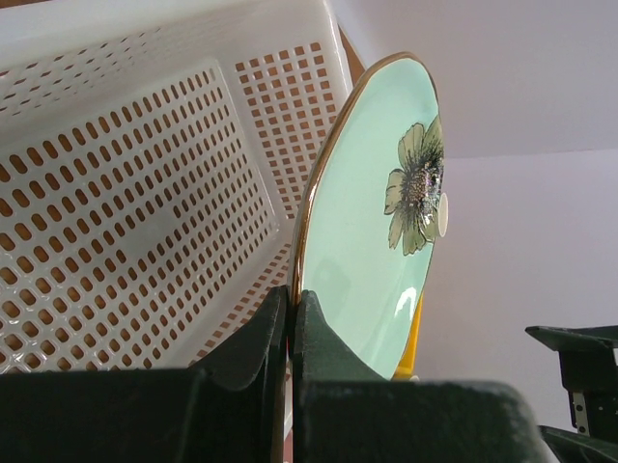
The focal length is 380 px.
### From the camera, how far is pixel <601, 299> (inches)?
29.9

### Is pixel <188, 20> or pixel <170, 312> the nearer one?
pixel <188, 20>

### What's the range from the camera to pixel <59, 170> (inches)?
8.6

### Okay, how far behind pixel <352, 306> does pixel <223, 69> sit (inches)?
4.7

### what is distance of pixel <157, 244> to the camera
(in inches)
11.0

### Measure the straight-line distance from pixel <601, 299> to pixel <223, 69>. (in inches)
33.0

### What distance separates pixel <59, 170> from pixel <170, 312> (inches)?
5.1

